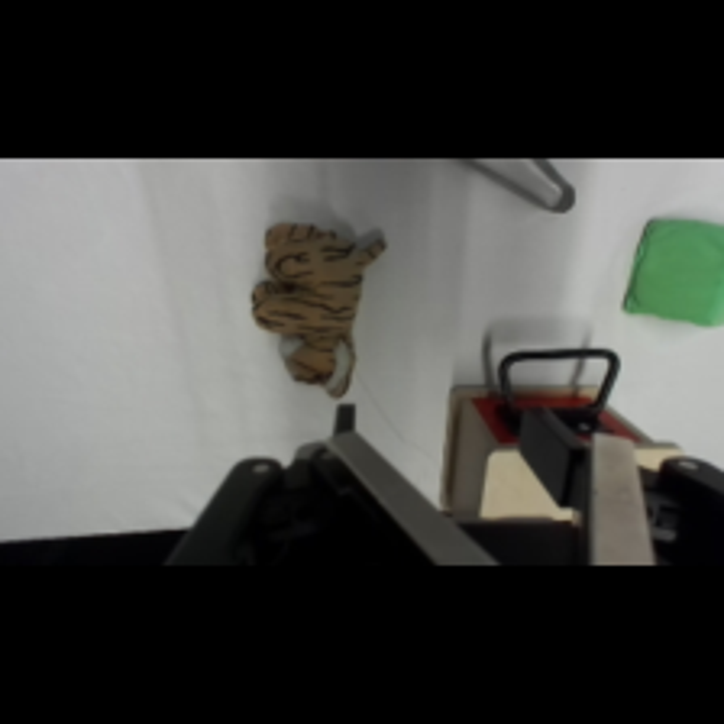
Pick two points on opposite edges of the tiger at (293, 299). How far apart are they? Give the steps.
True size ≈ 8.2 cm
Edge pixels: (252, 289), (353, 314)
Size in the image = sqrt((353 - 252)^2 + (314 - 289)^2) = 104 px
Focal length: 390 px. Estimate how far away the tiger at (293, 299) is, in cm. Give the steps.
Depth = focal length * true size / size in the image = 390 * 8.2 / 104 = 30.7 cm
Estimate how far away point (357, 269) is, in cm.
29.9
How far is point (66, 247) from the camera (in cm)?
32.1
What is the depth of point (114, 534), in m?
0.45
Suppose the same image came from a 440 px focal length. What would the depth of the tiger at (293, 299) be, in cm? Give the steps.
Depth = focal length * true size / size in the image = 440 * 8.2 / 104 = 34.7 cm
